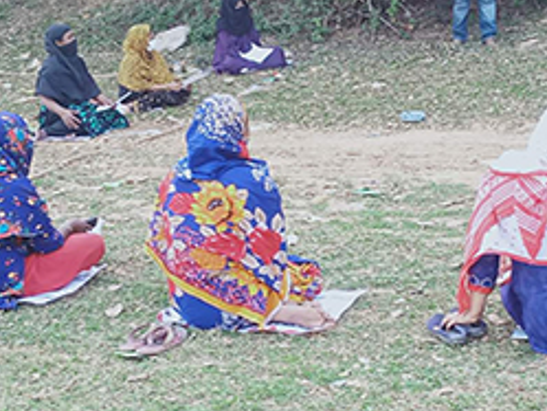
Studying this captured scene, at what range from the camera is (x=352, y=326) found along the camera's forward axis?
209 inches

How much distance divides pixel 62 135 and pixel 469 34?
4.56m

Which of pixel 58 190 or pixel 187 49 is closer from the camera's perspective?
pixel 58 190

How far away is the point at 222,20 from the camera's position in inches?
481

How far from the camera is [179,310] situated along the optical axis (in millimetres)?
5498

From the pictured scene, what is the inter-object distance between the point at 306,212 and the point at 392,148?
190 centimetres

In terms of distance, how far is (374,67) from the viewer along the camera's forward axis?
38.1 feet

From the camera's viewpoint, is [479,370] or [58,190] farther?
[58,190]

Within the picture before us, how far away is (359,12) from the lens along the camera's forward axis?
12.7 m

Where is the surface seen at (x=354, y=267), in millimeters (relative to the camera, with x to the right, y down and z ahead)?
(450, 340, 6125)

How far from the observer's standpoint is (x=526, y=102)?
32.4 ft

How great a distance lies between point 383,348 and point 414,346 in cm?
14

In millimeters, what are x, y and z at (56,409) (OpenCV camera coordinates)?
(-910, 858, 4676)

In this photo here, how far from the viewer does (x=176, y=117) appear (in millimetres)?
10847

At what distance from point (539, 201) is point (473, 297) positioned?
58 cm

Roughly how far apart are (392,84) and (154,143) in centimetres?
253

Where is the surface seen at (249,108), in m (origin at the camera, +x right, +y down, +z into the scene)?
(-0.23, -0.93, 10.87)

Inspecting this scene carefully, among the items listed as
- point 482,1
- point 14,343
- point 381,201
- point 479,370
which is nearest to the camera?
point 479,370

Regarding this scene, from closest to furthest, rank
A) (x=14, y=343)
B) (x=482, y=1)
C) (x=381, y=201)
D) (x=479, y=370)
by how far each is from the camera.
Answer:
1. (x=479, y=370)
2. (x=14, y=343)
3. (x=381, y=201)
4. (x=482, y=1)

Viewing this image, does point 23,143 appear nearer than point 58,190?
Yes

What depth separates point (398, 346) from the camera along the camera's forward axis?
16.4 feet

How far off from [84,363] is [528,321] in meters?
2.04

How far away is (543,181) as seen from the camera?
15.1 feet
